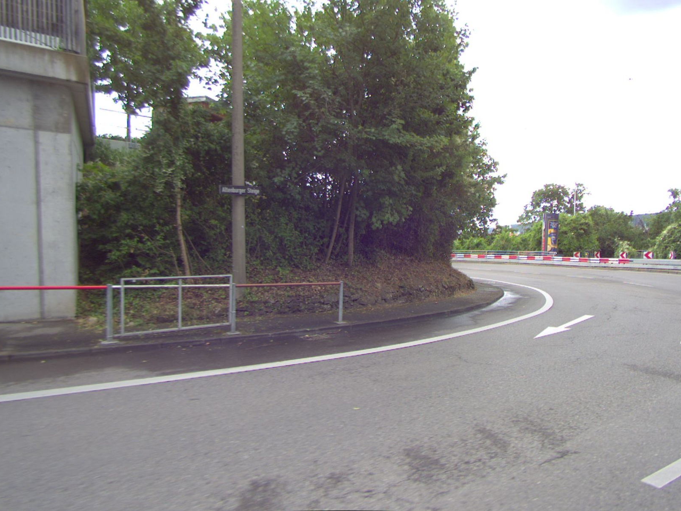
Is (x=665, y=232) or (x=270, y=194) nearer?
(x=270, y=194)

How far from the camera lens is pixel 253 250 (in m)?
11.1

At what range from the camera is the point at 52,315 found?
7.72 m

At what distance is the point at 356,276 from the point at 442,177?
614 cm

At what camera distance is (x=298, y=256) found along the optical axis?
12442 millimetres

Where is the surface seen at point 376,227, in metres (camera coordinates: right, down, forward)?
(1.36, -1.02, 15.81)

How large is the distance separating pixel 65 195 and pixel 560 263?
125 feet

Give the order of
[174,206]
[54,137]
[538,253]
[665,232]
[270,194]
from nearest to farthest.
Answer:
[174,206]
[270,194]
[54,137]
[665,232]
[538,253]

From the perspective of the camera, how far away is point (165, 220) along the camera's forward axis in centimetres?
998

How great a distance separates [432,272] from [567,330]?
834cm

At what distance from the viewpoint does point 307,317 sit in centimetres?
947

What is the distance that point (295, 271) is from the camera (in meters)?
11.6

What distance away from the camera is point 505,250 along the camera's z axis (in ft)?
142

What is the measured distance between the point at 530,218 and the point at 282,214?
4681 cm

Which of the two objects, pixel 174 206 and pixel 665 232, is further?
pixel 665 232

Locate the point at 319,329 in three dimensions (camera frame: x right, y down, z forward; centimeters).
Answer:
(-45, 152, 897)

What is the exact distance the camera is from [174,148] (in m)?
9.98

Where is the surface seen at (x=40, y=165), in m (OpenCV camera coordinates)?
(-6.30, -1.81, 8.91)

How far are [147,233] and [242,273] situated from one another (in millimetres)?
2802

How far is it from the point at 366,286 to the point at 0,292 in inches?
332

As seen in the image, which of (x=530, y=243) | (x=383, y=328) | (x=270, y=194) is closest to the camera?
(x=383, y=328)

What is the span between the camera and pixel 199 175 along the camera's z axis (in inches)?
353

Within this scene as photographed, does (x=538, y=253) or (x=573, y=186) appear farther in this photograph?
(x=573, y=186)
